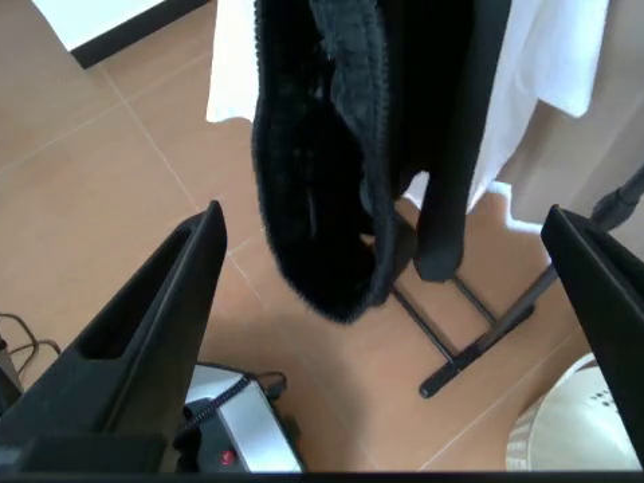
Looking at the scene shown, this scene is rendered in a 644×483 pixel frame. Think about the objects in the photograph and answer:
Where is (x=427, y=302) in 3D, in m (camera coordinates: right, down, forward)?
(0.319, 0.183, 1.282)

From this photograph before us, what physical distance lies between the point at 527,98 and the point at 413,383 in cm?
81.1

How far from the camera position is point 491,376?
1.166m

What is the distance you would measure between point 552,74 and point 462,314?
788 mm

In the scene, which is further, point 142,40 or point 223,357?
point 142,40

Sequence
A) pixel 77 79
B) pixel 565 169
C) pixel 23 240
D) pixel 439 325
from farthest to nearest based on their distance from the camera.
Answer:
pixel 77 79, pixel 23 240, pixel 439 325, pixel 565 169

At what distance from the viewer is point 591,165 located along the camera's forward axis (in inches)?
39.75

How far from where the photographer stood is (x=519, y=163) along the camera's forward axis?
1.187 metres

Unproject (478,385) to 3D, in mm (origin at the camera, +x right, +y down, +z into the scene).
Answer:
(432, 398, 1162)

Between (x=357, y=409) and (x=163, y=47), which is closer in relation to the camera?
(x=357, y=409)

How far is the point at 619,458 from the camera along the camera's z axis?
3.340ft

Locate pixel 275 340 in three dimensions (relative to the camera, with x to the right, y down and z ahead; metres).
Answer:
(-0.133, 0.293, 1.302)

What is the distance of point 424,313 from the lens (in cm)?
126.9

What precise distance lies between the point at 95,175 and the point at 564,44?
5.001ft

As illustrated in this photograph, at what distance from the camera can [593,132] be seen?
0.918m

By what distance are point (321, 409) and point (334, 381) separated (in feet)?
0.273

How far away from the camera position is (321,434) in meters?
1.173

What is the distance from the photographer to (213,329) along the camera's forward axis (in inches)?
52.34

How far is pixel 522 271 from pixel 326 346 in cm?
63.2

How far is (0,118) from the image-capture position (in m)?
1.795

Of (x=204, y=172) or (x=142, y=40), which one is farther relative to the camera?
(x=142, y=40)

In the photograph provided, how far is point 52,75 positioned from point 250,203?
3.569 ft

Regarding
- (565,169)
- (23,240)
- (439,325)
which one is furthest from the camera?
(23,240)
